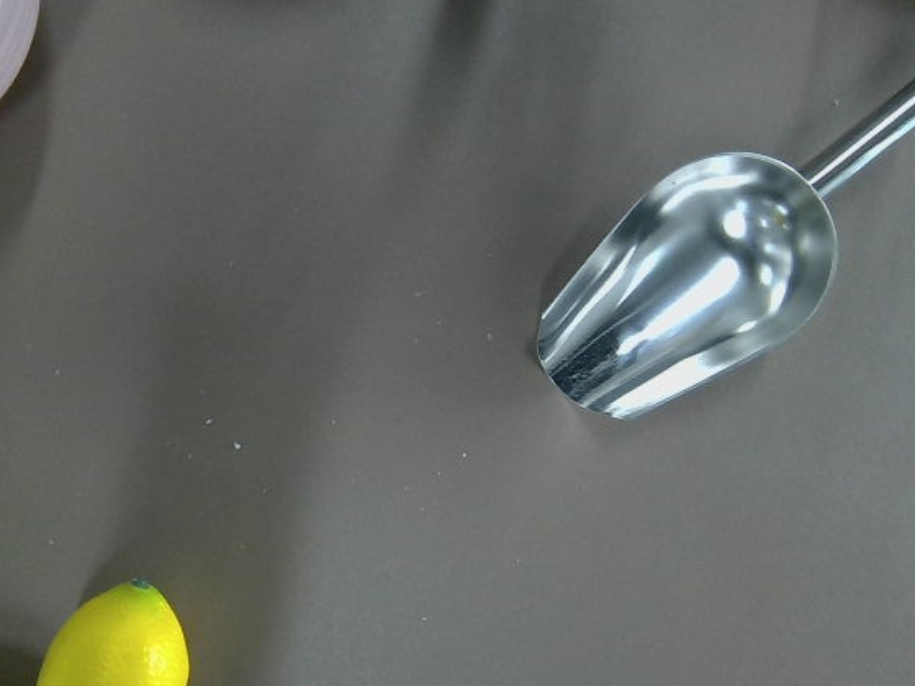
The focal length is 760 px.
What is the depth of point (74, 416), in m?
0.390
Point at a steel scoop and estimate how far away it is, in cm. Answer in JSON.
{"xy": [716, 267], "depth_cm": 37.6}
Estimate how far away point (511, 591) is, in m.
0.392
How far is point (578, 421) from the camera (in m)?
0.395
